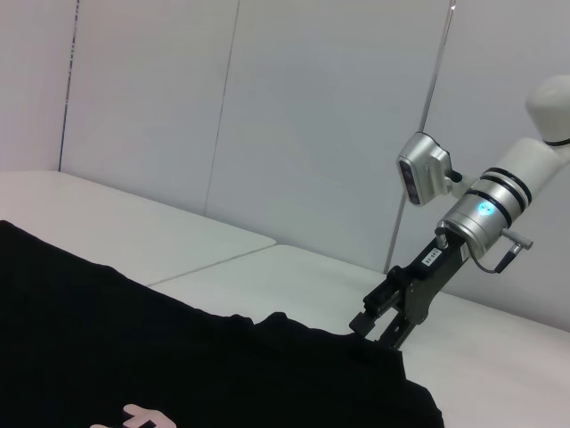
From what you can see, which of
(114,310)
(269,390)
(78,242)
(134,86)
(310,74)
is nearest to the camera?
(269,390)

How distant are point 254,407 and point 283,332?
14.4 cm

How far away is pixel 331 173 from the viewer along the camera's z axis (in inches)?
36.30

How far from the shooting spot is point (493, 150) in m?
0.81

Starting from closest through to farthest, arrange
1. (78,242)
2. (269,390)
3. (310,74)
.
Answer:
(269,390) → (78,242) → (310,74)

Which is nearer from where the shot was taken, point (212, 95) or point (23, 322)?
point (23, 322)

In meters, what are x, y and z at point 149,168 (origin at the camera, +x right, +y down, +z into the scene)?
(-0.259, -0.099, 1.087)

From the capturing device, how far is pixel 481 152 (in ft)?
2.67

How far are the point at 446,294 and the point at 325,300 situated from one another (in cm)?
24.2

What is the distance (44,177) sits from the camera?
43.20 inches

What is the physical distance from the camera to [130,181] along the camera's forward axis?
3.646 ft

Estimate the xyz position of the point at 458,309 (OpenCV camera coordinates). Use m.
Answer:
(0.260, 0.134, 0.792)

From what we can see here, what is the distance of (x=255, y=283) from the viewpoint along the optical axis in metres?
0.73

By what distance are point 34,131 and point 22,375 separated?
80.4 cm

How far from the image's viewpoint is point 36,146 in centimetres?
111.8

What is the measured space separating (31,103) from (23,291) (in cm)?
64.1

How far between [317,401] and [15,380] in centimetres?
23.7

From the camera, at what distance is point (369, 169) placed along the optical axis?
2.930 feet

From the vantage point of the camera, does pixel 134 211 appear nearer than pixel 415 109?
No

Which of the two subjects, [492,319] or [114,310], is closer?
[114,310]

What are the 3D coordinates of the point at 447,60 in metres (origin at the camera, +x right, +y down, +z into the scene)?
(0.252, -0.236, 0.818)

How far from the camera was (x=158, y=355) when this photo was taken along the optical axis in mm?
485

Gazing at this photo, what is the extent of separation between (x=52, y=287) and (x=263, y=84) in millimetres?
531
